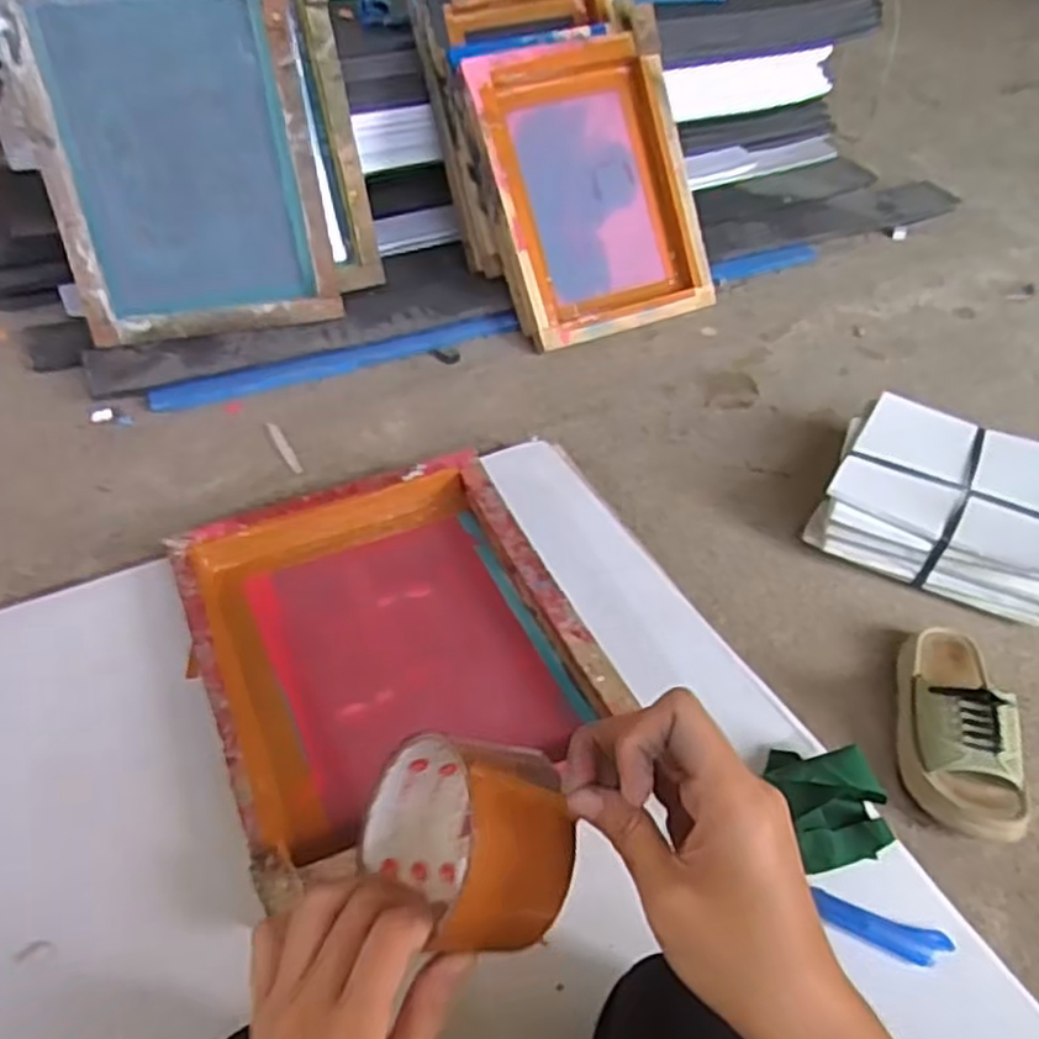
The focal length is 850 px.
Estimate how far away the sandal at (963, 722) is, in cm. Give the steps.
Opposite edges: (948, 629), (970, 837)
Real span ≈ 20.3 cm
Span in the image = √((970 − 948)² + (837 − 629)²) = 209 px
Depth = focal length × real span ÷ span in the image = 850 × 20.3 ÷ 209 = 82.6 cm
